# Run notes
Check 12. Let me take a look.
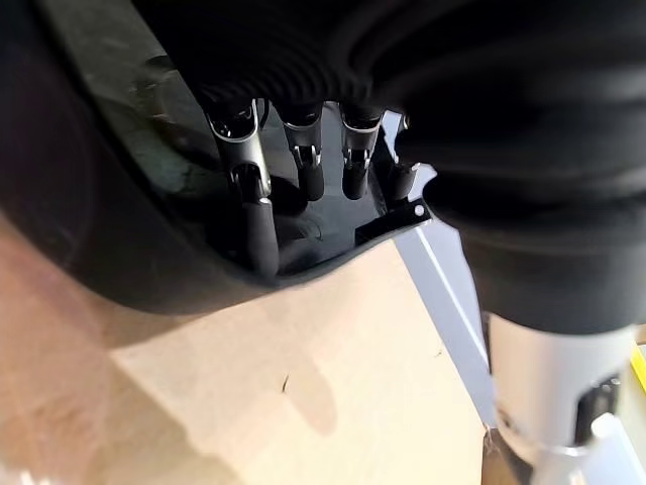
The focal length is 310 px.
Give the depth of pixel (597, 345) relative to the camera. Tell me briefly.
The picture puts pixel (597, 345) at a depth of 7.6 centimeters.
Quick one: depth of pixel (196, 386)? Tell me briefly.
Pixel (196, 386) lies at roughly 13.6 centimeters from the camera.
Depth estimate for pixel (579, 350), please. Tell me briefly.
The picture puts pixel (579, 350) at a depth of 7.9 centimeters.
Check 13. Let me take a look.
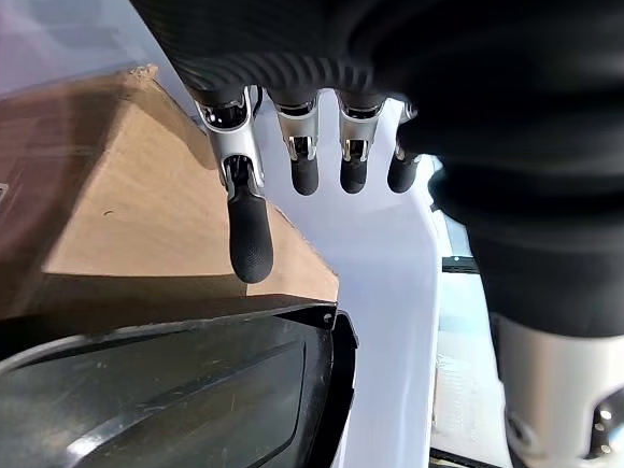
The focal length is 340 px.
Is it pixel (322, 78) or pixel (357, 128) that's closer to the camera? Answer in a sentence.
Between pixel (322, 78) and pixel (357, 128), the one closer to the camera is pixel (322, 78).
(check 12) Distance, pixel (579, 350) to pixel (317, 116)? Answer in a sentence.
The segment joining pixel (579, 350) and pixel (317, 116) has a length of 10.7 centimeters.
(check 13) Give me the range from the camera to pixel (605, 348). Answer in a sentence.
Seen from the camera, pixel (605, 348) lies at a depth of 5.9 centimeters.
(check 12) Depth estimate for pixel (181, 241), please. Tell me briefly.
The depth of pixel (181, 241) is 11.6 centimeters.
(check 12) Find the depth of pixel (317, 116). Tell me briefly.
The camera's distance to pixel (317, 116) comes out to 11.7 centimeters.
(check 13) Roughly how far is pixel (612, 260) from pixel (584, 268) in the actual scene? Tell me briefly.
Going straight from pixel (612, 260) to pixel (584, 268) covers 0.4 centimeters.
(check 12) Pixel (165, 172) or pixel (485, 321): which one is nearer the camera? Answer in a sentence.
Of pixel (165, 172) and pixel (485, 321), the camera is closer to pixel (485, 321).
